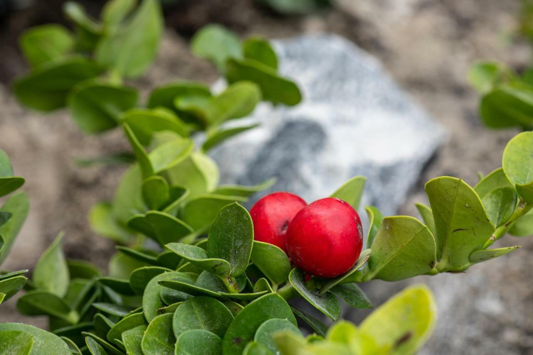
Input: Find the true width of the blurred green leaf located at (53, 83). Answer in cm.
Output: 1.7 centimetres
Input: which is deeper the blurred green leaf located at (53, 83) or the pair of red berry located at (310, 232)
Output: the blurred green leaf
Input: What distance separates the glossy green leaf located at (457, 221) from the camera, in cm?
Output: 19.2 centimetres
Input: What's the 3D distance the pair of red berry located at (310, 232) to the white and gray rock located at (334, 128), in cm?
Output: 12.8 centimetres
